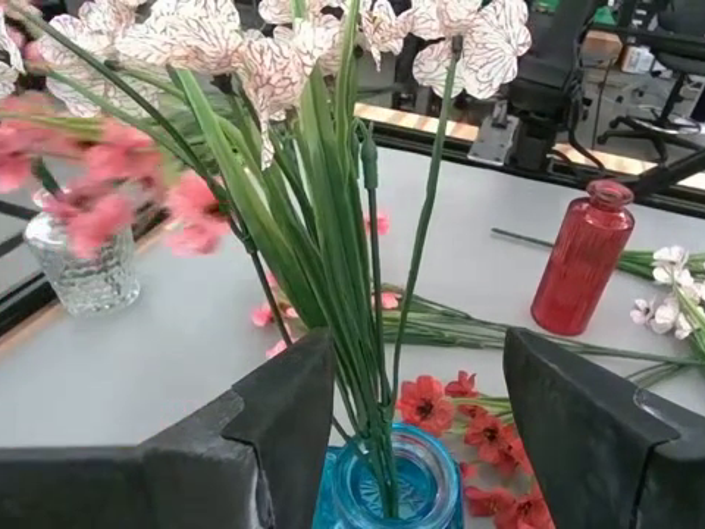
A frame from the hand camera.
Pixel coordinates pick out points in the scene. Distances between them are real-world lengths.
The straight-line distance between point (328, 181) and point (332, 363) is 0.048 m.
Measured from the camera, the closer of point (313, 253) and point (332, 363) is point (332, 363).
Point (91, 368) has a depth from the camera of 0.361 m.
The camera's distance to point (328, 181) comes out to 0.122 m.
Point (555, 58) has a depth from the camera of 0.559 m.
